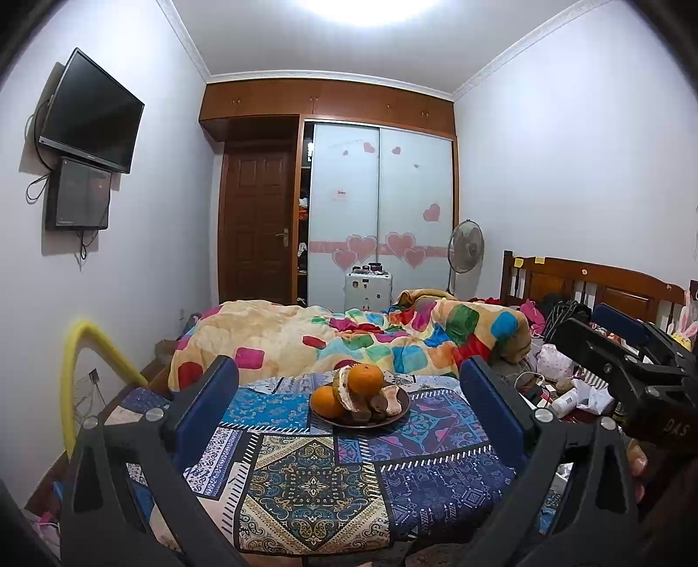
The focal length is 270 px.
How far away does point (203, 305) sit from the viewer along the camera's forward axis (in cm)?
248.4

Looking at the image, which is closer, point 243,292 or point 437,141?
point 437,141

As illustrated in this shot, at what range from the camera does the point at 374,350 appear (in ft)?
2.86

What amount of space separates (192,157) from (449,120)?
2.55m

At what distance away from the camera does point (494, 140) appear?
5.695 feet

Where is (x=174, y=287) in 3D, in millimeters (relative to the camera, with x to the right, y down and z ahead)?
(-1427, 48, 1843)

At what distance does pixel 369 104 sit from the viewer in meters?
2.15

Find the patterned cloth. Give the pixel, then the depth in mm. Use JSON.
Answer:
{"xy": [305, 479], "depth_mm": 290}

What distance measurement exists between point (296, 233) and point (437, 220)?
130.7cm

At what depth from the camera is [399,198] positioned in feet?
7.67

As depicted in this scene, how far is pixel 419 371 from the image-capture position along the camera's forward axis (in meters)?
0.77

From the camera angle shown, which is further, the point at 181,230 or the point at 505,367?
the point at 181,230

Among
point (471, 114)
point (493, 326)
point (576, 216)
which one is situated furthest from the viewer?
point (471, 114)

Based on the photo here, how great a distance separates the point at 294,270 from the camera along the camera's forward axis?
2.26 m

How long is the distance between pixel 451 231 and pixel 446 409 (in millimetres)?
2253

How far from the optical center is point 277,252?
2789 mm

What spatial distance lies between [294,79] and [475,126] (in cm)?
176.5

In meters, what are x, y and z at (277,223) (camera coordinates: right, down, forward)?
(-0.780, -0.624, 2.758)
